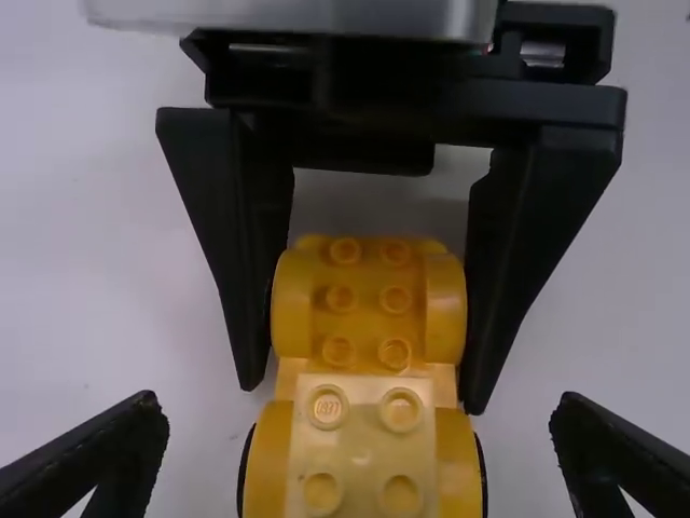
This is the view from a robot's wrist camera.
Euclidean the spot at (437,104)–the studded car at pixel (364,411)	0.069 meters
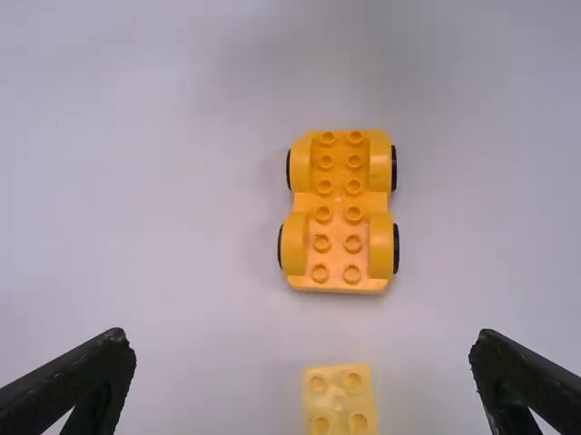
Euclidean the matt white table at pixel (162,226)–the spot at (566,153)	0.247 meters
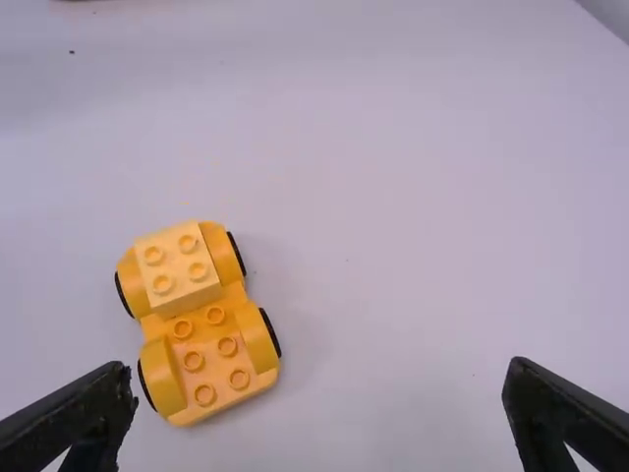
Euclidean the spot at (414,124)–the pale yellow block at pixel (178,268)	0.203 meters
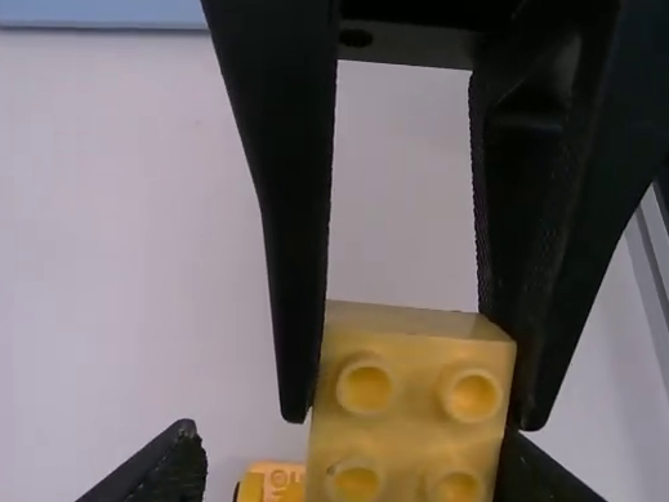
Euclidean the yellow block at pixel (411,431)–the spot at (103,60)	0.439 meters
